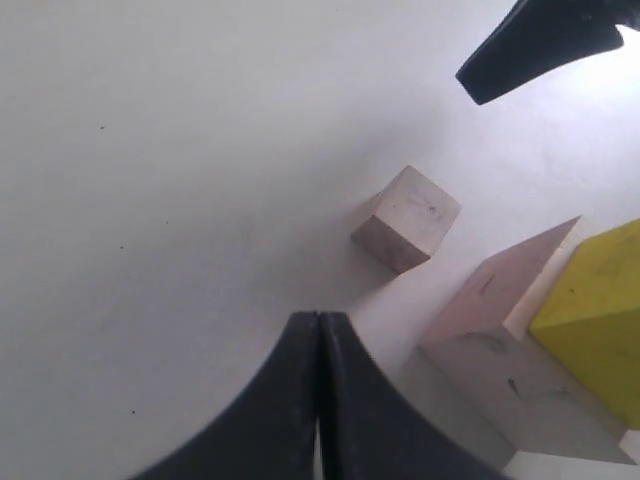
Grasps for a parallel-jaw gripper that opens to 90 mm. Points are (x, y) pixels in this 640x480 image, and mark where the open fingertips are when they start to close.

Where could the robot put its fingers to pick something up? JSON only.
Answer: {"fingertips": [[356, 196], [438, 258]]}

